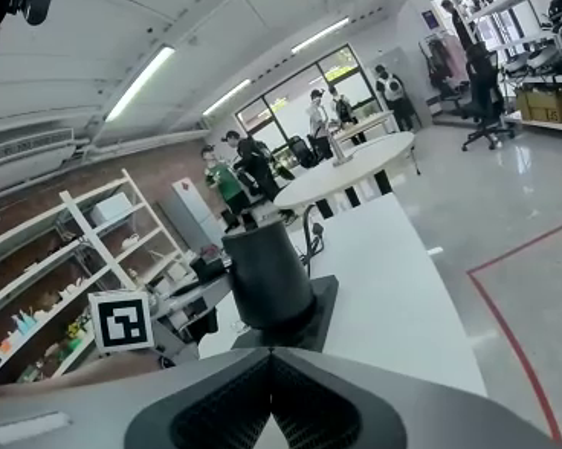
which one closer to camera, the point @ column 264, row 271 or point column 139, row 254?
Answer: point @ column 264, row 271
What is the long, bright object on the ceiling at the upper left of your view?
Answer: It is a ceiling light.
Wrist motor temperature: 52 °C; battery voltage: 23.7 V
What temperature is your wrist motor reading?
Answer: My wrist motor is reading 52 °C.
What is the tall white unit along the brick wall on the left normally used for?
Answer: It is normally used for storing things on its shelves.
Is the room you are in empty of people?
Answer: No, several people are standing in the background.
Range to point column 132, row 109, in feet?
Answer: 9.8
